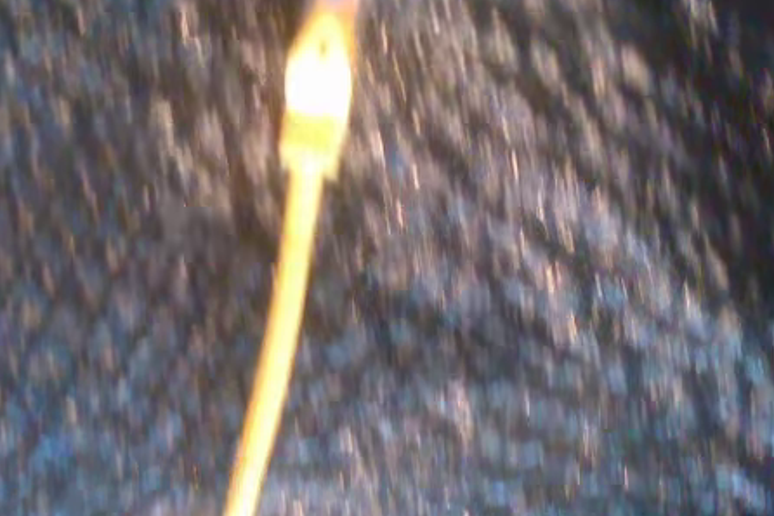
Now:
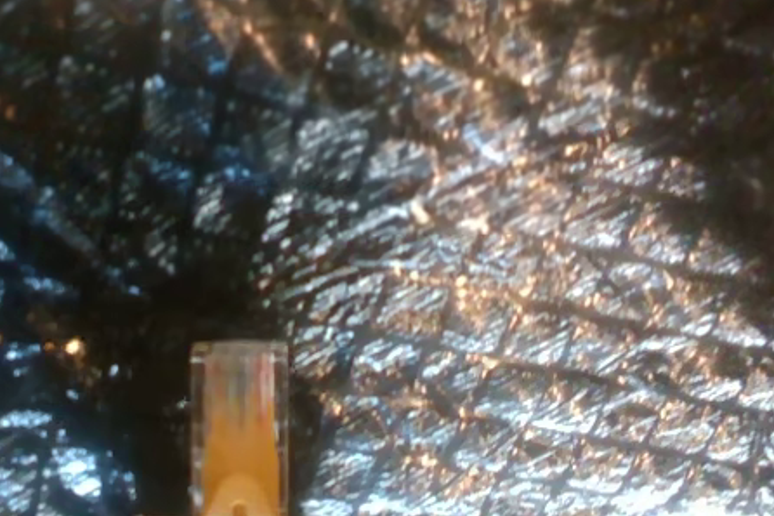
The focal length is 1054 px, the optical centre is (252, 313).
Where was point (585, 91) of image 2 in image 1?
out of view
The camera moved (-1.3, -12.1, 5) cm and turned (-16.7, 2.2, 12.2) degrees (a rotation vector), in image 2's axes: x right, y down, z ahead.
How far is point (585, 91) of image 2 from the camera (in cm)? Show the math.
In image 1: out of view, so can't triangulate
Depth by eye ≈ 11.9 cm
